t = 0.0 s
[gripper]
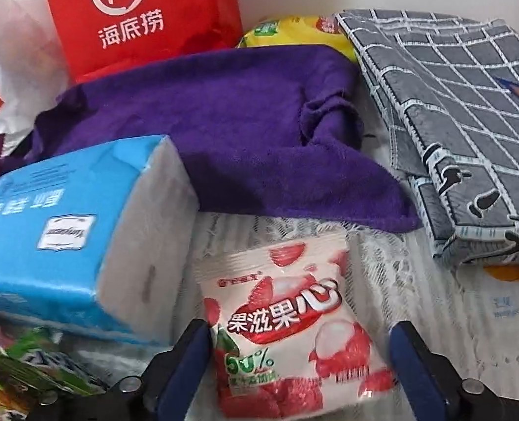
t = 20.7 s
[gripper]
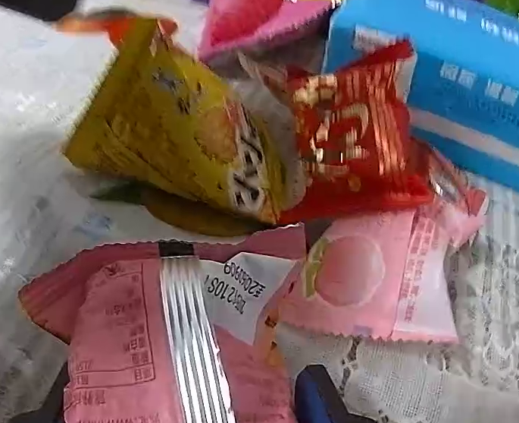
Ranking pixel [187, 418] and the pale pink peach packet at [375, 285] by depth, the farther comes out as the pale pink peach packet at [375, 285].
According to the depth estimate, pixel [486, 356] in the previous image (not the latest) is 9.0 centimeters from the camera.
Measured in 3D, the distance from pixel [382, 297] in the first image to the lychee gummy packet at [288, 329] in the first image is 4.8 centimeters.
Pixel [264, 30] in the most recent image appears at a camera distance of 22.1 centimeters.
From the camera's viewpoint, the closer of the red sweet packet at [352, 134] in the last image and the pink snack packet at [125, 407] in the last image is the pink snack packet.
